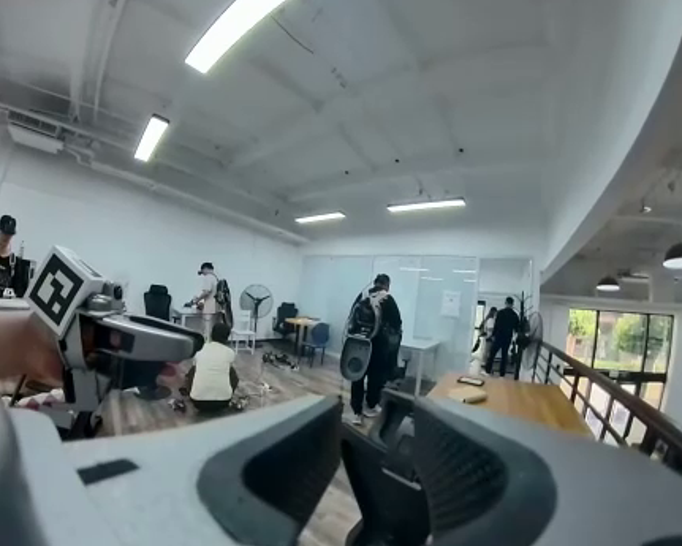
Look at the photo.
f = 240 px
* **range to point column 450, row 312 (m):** 3.85
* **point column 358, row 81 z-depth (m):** 2.34
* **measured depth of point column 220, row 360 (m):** 2.24
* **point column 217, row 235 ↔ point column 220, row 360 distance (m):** 3.27
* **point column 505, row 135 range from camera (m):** 2.45
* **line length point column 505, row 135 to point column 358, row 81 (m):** 2.00
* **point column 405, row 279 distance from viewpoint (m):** 4.45
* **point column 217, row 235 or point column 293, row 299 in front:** point column 217, row 235
